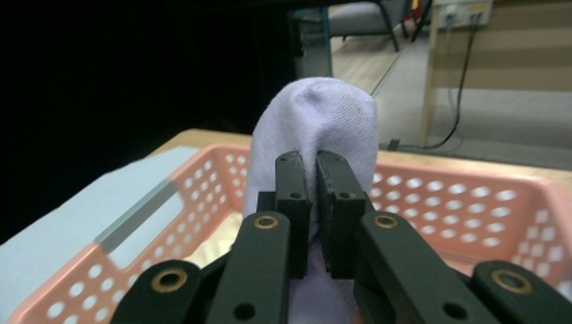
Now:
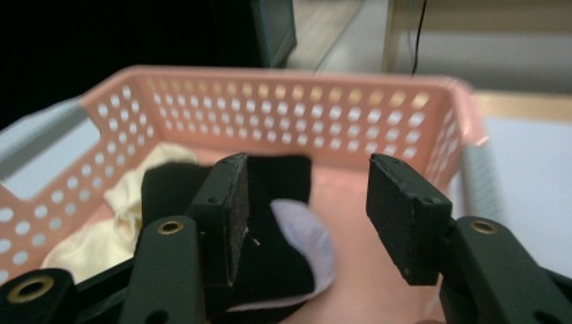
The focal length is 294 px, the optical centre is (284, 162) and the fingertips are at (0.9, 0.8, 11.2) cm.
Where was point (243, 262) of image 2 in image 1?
out of view
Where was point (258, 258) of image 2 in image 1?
out of view
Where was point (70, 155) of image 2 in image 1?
[159, 227]
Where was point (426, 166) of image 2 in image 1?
[512, 258]
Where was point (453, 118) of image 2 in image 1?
[552, 221]
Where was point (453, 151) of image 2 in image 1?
[560, 260]
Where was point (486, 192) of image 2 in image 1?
out of view
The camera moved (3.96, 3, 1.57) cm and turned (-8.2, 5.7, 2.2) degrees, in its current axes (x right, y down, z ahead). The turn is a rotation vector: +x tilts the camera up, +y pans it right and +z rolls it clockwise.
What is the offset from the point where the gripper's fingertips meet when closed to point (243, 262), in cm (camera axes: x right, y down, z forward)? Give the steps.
Same point in image 1: out of view, so can't triangulate
Depth by eye ≈ 15.9 cm
Right of the camera = (x - centre x) · depth / focal length = (243 - 284) · 15.9 / 294 = -2.2 cm
Down from the camera = (y - centre y) · depth / focal length = (262 - 162) · 15.9 / 294 = 5.4 cm
Offset = (right, down, depth) - fingertips = (-2.2, 5.4, 15.9) - (0.9, 0.8, 11.2) = (-3.1, 4.6, 4.7) cm
Would closing now pinch that exact spot? no
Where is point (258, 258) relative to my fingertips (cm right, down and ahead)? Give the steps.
Same point in image 1: out of view, so can't triangulate
Depth by eye ≈ 15.9 cm
Right of the camera = (x - centre x) · depth / focal length = (258 - 284) · 15.9 / 294 = -1.4 cm
Down from the camera = (y - centre y) · depth / focal length = (258 - 162) · 15.9 / 294 = 5.2 cm
Offset = (right, down, depth) - fingertips = (-1.4, 5.2, 15.9) - (0.9, 0.8, 11.2) = (-2.3, 4.4, 4.7) cm
Would closing now pinch that exact spot? no
